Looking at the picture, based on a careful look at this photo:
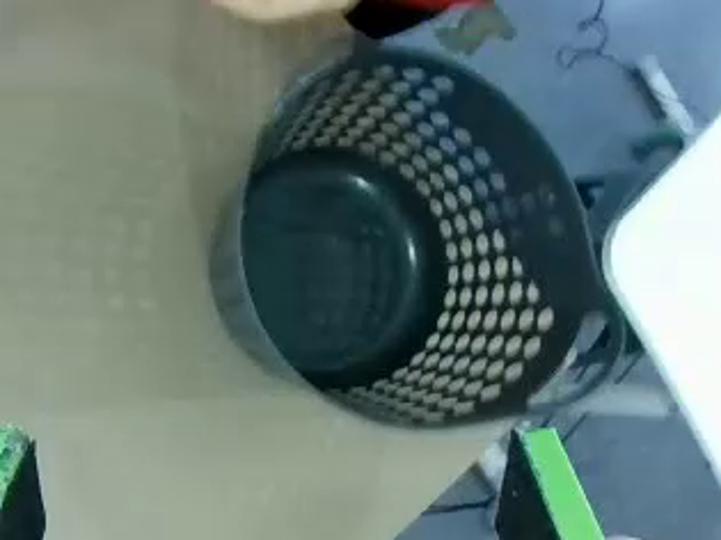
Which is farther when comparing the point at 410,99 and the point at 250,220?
the point at 250,220

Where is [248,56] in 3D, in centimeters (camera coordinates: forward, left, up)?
(69.2, 9.4, 18.4)

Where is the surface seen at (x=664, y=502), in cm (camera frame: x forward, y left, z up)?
(194.7, -77.8, -58.1)

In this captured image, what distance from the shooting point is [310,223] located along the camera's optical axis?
0.694 meters

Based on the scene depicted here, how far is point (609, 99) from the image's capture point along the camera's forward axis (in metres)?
1.982

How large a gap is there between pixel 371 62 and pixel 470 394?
0.231 m

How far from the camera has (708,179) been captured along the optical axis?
900 mm

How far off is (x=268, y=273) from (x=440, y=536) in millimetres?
1208

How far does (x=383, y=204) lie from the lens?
2.337ft

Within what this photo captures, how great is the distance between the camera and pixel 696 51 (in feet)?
7.004

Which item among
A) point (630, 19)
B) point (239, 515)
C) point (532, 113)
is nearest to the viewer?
point (239, 515)

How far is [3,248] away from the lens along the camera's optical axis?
59.8cm

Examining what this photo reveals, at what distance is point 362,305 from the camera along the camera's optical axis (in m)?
0.703

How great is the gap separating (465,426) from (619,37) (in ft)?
5.834

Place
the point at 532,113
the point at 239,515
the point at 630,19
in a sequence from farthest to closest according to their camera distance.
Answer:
1. the point at 630,19
2. the point at 532,113
3. the point at 239,515

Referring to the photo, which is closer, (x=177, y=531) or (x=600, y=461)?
(x=177, y=531)

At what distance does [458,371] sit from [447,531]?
3.998ft

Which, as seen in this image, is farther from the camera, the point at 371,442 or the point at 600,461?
the point at 600,461

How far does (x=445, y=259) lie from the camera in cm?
70.3

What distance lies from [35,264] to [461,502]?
132.5 centimetres

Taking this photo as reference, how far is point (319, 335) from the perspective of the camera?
2.254 feet

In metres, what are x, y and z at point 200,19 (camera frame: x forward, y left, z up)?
(0.679, 0.134, 0.215)

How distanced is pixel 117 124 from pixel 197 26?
0.373 feet
